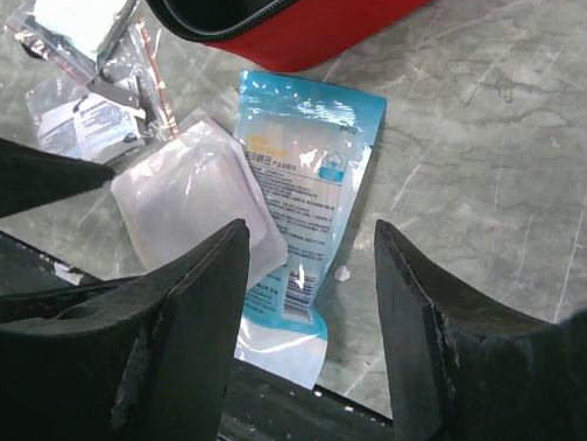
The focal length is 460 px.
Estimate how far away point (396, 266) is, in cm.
10.2
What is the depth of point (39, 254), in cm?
36.3
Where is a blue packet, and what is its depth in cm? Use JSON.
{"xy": [306, 133], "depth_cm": 27.2}
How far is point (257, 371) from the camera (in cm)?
29.6
